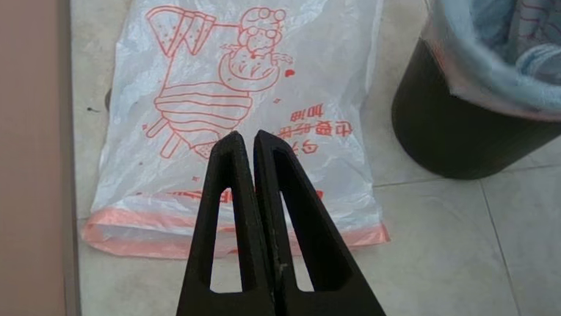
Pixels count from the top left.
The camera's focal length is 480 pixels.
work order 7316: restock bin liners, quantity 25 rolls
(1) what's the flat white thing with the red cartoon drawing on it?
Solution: a plastic bag
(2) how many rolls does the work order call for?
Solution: it calls for 25 rolls.
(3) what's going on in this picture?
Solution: a black gripper is pointing at a white plastic bag with red printing that's lying on a tiled floor, with a dark lined bin beside it.
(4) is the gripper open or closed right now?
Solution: closed
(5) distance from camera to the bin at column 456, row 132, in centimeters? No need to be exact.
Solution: 64
